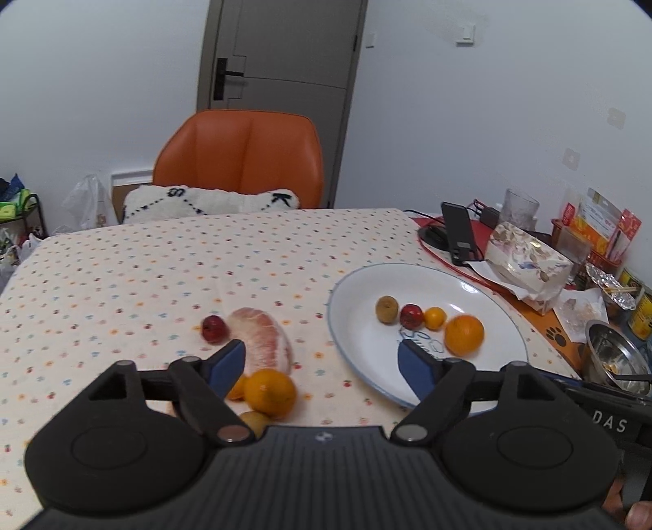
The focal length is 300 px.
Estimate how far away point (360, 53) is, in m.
1.435
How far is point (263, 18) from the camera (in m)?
1.157
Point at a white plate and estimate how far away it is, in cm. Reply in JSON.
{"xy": [505, 322], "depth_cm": 28.7}
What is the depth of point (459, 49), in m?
0.846
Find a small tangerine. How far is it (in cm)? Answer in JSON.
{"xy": [434, 318], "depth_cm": 30.2}
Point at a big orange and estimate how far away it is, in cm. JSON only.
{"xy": [463, 334], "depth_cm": 26.9}
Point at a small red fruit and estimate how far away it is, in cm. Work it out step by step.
Location: (410, 315)
Edge pixels: (411, 303), (411, 330)
Size in pixels = 330 - 303 = 27 px
Real size ≈ 2.8 cm
Depth = focal length · real size / size in pixels = 300 · 2.8 / 27 = 31.1 cm
